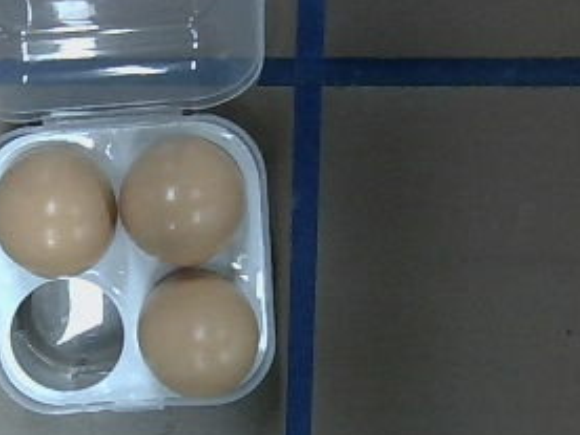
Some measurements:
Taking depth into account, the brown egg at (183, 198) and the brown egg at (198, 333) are 1.7 inches apart.
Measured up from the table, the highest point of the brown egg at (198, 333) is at 2.3 inches.
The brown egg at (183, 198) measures 1.7 inches across.
